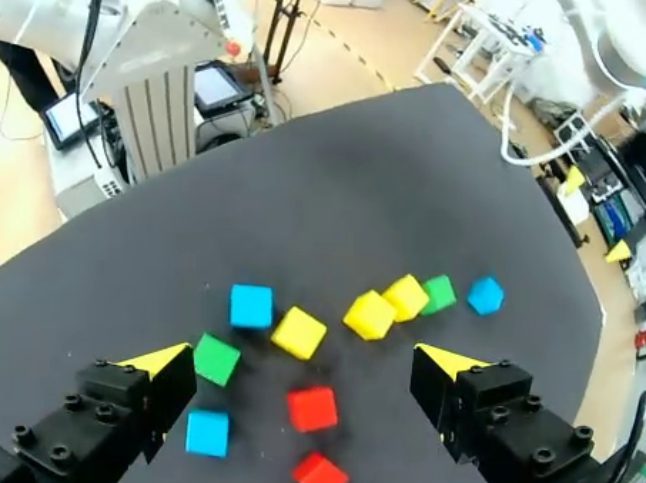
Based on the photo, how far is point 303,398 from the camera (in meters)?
0.21

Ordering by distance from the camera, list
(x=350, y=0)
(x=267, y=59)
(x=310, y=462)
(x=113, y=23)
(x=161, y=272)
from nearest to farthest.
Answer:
(x=310, y=462) → (x=161, y=272) → (x=113, y=23) → (x=267, y=59) → (x=350, y=0)

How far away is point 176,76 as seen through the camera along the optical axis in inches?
17.98

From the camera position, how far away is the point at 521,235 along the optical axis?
42.4cm

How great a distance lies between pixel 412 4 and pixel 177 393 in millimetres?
4743

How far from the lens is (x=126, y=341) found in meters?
0.20

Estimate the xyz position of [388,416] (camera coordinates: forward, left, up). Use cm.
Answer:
(24.8, -6.4, -16.7)

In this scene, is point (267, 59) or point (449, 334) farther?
point (267, 59)

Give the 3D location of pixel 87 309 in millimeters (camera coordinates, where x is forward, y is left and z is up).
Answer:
(198, 203, -59)

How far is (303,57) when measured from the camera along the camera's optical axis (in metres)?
1.70

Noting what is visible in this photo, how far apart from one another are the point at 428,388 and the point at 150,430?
0.10m

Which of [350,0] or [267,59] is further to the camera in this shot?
[350,0]

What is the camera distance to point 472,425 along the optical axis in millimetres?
66

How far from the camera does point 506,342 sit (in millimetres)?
330

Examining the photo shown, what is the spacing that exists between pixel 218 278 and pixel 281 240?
2.78 inches

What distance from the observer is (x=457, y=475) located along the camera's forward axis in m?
0.24

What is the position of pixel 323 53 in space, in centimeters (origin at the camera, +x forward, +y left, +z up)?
(179.0, -0.8, 130.0)

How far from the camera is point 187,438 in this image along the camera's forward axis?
0.546 ft

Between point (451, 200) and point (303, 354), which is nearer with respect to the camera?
point (303, 354)

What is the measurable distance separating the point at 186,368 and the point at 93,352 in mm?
171

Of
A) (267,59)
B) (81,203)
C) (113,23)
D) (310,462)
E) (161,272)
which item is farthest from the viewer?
(267,59)

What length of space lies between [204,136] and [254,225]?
2.574 feet

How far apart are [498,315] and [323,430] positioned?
26.6 centimetres
